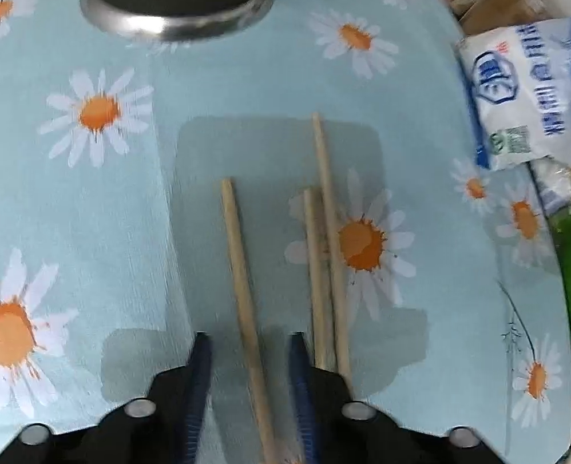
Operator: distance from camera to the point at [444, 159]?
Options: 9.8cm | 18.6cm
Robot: 18.6cm
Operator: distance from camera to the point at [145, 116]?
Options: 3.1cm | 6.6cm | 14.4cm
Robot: 14.4cm
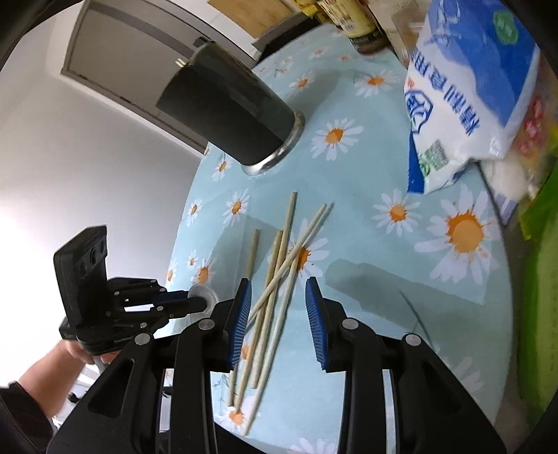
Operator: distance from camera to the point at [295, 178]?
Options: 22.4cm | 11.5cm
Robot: 22.4cm
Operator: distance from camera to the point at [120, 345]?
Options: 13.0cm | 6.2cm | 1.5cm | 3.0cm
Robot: 13.0cm
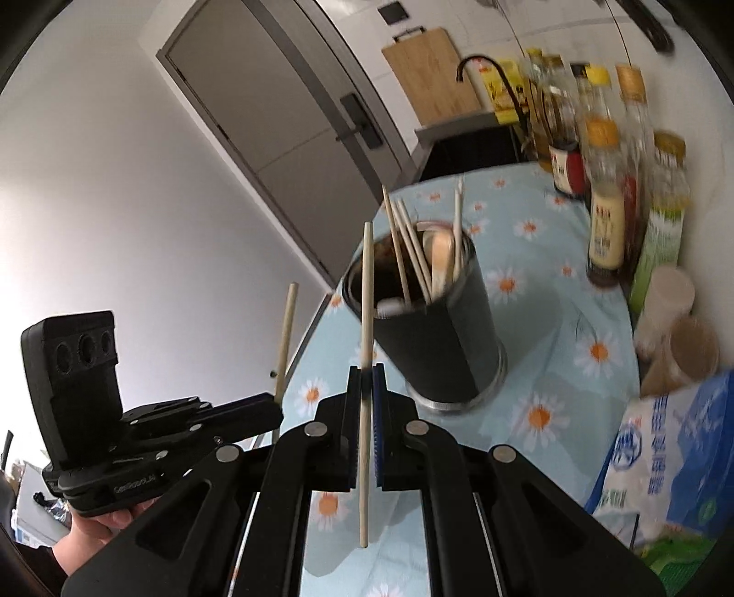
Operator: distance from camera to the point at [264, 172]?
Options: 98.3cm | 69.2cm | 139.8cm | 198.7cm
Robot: 139.8cm
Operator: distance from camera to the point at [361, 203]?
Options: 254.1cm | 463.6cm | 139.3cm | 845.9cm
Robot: 139.3cm
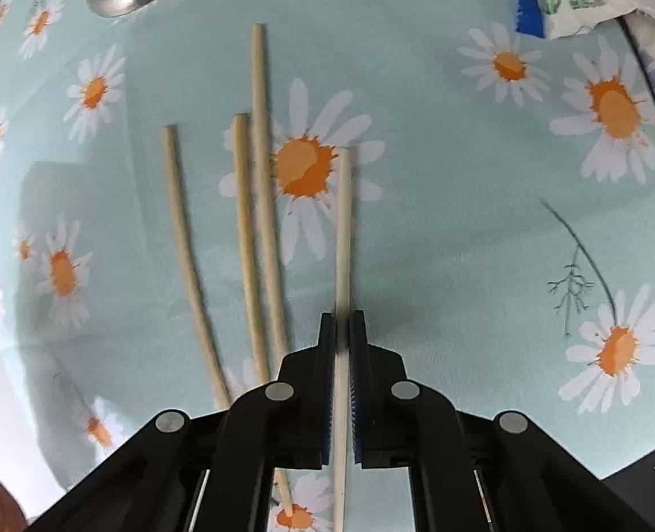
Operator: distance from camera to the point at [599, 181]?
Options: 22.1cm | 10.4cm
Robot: 10.4cm
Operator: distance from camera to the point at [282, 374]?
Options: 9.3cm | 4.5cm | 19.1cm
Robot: 9.3cm
